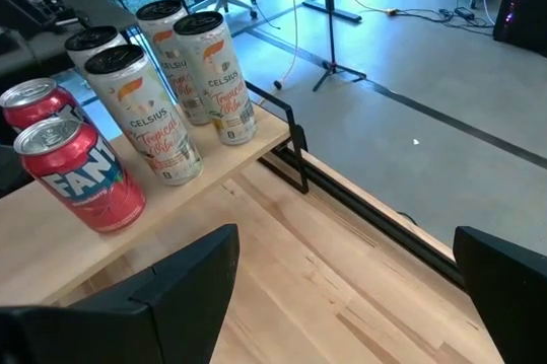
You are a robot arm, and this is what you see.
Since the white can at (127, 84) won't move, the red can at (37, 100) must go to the right in the image to meet it.
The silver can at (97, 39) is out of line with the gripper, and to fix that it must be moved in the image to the right.
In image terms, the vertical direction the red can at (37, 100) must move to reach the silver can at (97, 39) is up.
